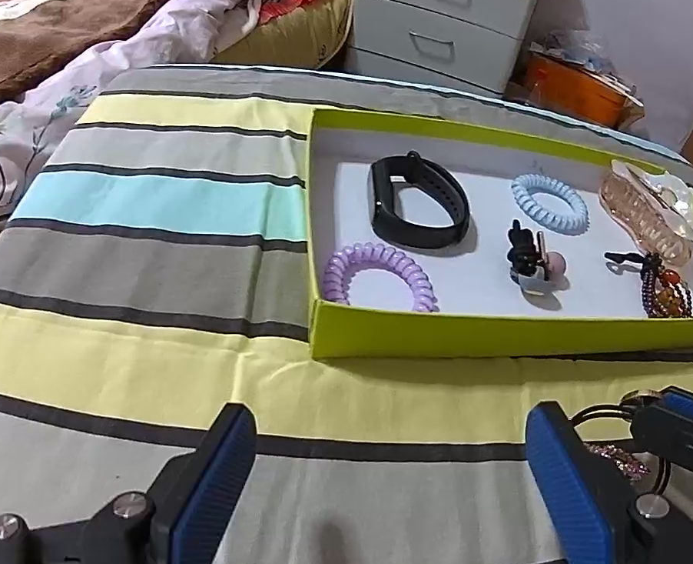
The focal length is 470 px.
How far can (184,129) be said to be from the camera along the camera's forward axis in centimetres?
29.3

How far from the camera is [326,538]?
0.474 feet

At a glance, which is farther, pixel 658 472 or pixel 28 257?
pixel 28 257

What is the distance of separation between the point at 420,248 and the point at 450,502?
0.13 m

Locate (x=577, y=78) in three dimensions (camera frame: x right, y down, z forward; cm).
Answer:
(60.1, -54.4, 106.3)

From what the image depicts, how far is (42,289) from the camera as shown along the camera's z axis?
19.3cm

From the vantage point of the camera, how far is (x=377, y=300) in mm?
213

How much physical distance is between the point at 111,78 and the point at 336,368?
46.2 cm

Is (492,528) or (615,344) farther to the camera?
(615,344)

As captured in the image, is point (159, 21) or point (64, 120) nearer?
point (64, 120)

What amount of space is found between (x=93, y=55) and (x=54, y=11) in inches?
13.37

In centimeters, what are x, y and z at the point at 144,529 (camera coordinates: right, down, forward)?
(-3.7, 4.4, 7.1)

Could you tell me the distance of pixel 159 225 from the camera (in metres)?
0.23

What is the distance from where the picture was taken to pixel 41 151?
0.40 metres

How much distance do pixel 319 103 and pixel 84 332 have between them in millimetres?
237

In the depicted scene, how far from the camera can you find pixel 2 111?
38.0 cm

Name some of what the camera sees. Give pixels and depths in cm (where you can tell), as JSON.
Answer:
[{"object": "small black-and-pink clip", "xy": [535, 261], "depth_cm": 22.5}, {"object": "black wristband", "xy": [419, 203], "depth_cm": 26.7}, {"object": "blue coil hair tie", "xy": [550, 203]}, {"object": "beaded bracelet", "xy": [665, 288]}, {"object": "purple coil hair tie", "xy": [381, 278]}, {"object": "lime-green tray", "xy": [519, 338], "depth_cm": 19.0}]

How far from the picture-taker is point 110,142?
27.6cm
